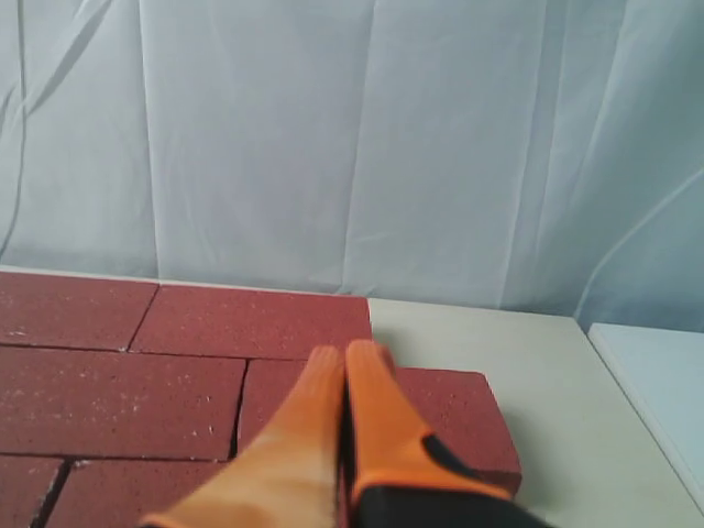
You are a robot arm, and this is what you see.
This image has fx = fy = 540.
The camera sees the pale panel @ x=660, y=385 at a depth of 62.4 centimeters.
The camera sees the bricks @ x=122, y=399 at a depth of 46.3 centimeters.
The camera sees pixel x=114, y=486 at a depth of 39.1 centimeters.
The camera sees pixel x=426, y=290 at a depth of 73.7 centimeters.
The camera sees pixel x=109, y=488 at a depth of 38.9 centimeters.
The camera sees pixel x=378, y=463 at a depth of 7.3 centimeters.
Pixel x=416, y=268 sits 72.1 centimeters from the camera.
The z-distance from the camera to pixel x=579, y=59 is 59.4 centimeters.
